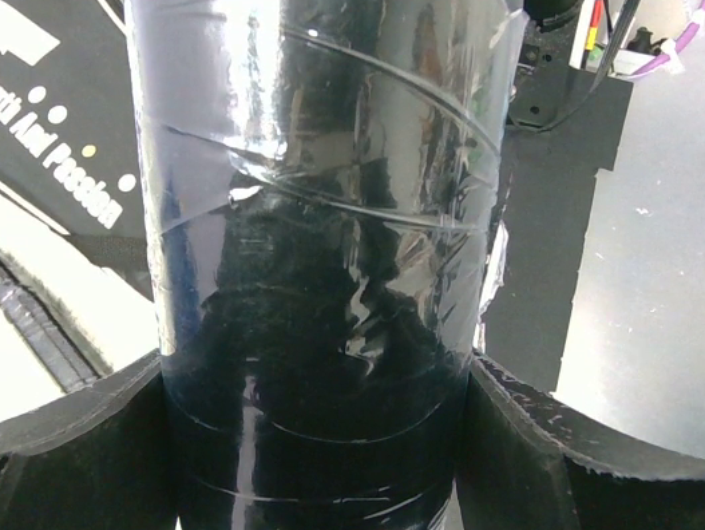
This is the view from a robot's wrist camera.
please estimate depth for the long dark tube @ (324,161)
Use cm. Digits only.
7.9
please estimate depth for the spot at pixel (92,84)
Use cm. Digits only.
34.4
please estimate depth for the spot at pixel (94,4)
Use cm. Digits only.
36.6
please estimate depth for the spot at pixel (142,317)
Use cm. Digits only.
33.7
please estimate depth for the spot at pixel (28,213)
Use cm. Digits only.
33.7
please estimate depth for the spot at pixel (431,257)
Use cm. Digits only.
9.0
